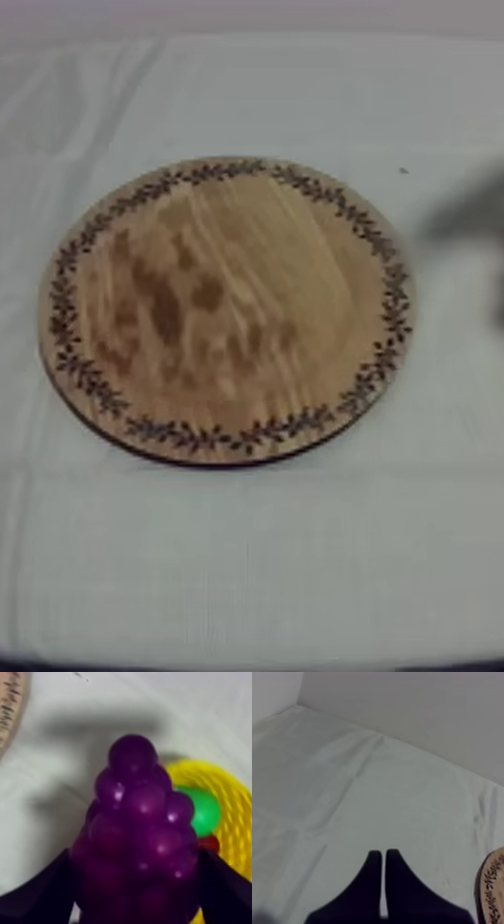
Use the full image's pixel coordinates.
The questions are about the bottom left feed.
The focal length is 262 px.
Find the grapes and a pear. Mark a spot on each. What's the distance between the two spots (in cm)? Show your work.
Grapes: at (139, 833), depth ~ 11.0 cm
Pear: at (204, 811), depth ~ 30.3 cm
Difference in the image plane ~ 7.1 cm
Depth difference = 30.3 - 11.0 = 19.3 cm
Distance = sqrt(difference in the image plane**2 + depth difference**2) = sqrt(7.1**2 + 19.3**2) = 20.6 cm
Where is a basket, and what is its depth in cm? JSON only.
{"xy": [246, 826], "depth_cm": 31.3}
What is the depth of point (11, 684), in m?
0.278
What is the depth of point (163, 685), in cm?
33.9
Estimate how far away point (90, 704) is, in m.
0.317
